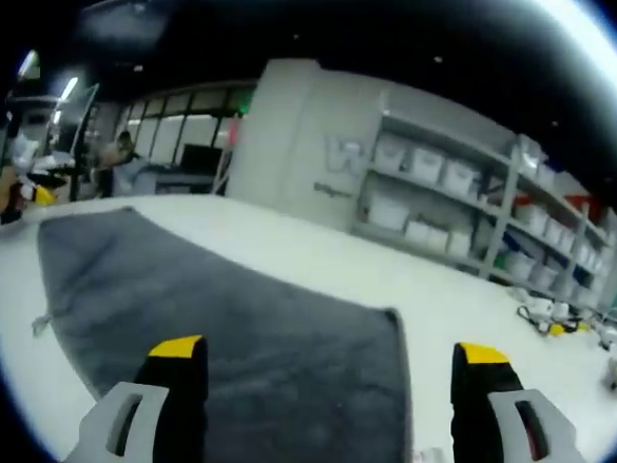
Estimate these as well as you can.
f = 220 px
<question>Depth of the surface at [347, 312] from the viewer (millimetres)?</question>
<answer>~328 mm</answer>
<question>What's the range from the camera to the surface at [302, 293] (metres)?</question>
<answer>~0.355 m</answer>
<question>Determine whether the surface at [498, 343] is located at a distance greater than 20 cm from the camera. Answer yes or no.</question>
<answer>Yes</answer>
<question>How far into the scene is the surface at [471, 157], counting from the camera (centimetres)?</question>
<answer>~192.0 cm</answer>
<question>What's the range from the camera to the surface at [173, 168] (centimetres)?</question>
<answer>~242.6 cm</answer>
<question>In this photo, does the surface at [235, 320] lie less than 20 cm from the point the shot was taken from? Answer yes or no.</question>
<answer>No</answer>
